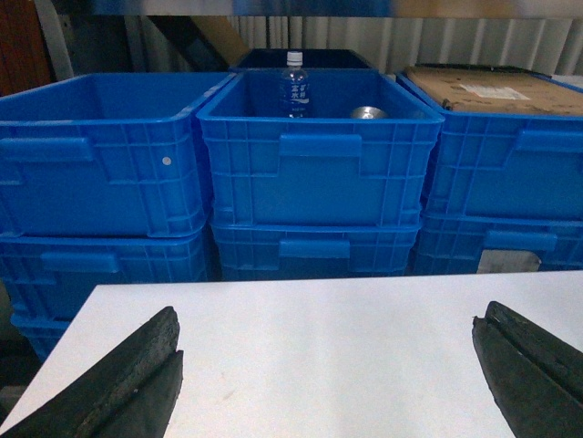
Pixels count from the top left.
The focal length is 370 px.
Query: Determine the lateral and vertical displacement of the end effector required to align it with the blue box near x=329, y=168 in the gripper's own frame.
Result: Right: 3.3 cm, down: 11.0 cm.
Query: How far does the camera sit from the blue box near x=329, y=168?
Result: About 48.7 cm.
